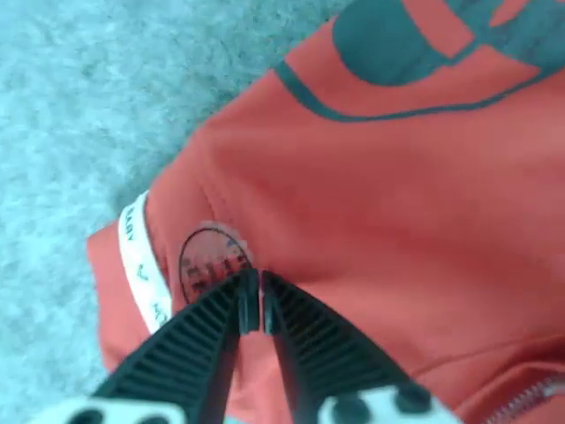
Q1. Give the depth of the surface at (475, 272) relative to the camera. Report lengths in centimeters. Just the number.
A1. 12.0

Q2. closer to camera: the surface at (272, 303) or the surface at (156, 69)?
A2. surface at (272, 303)

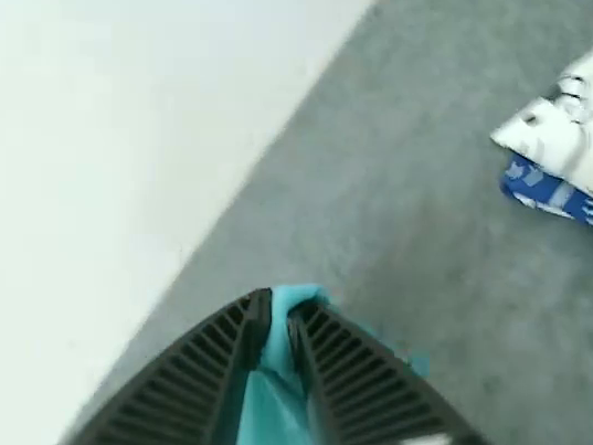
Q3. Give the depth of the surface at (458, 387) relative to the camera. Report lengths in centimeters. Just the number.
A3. 33.9

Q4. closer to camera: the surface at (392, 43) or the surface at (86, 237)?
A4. surface at (86, 237)

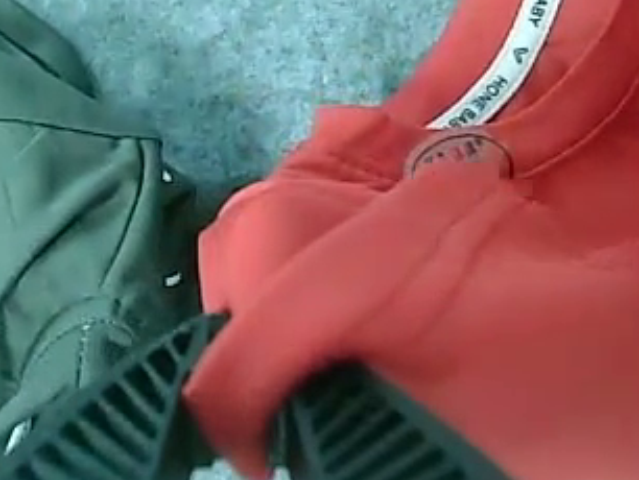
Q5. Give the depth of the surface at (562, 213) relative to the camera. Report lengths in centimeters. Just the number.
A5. 23.9

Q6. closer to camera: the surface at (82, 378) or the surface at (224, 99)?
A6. surface at (82, 378)

